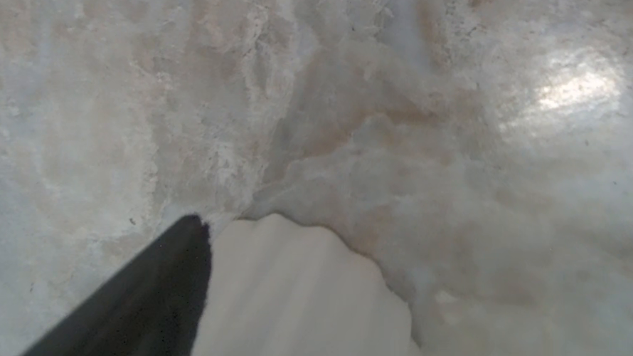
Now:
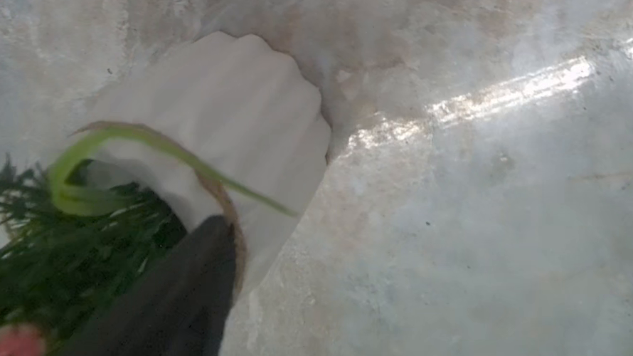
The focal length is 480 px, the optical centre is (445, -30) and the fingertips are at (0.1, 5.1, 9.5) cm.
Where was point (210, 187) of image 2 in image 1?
out of view
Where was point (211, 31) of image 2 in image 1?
[268, 212]
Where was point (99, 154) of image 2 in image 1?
out of view
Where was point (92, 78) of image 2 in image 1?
[111, 223]
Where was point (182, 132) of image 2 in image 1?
out of view
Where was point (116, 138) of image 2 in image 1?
out of view
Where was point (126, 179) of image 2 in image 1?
out of view
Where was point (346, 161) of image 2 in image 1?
out of view
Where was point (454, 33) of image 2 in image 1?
[619, 289]
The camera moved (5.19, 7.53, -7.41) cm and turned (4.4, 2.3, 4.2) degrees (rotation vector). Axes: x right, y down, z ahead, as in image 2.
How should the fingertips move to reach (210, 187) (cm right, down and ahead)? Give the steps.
Match in image 1: out of view, so can't triangulate
Depth ≈ 17.3 cm
Right of the camera ≈ -8.4 cm
Down from the camera ≈ 7.3 cm
Offset = (right, down, depth) − fingertips = (-8.4, 7.3, 17.3) − (0.1, 5.1, 9.5) = (-8.5, 2.2, 7.8) cm
Between the fingers? no
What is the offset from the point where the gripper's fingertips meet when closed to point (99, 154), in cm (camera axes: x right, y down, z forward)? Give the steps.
Match in image 1: out of view, so can't triangulate
Depth ≈ 16.8 cm
Right of the camera ≈ -12.1 cm
Down from the camera ≈ 6.0 cm
Offset = (right, down, depth) − fingertips = (-12.1, 6.0, 16.8) − (0.1, 5.1, 9.5) = (-12.2, 0.9, 7.3) cm
Between the fingers? no
